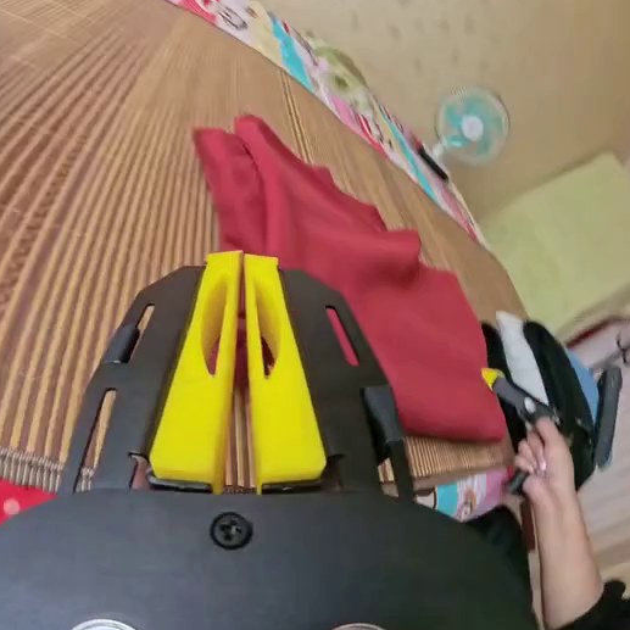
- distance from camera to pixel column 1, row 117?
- 161 mm
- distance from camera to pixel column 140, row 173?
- 251 mm
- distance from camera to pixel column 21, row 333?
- 140 mm
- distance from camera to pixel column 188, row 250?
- 253 mm
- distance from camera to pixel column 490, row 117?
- 1376 mm
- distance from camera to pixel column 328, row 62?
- 1111 mm
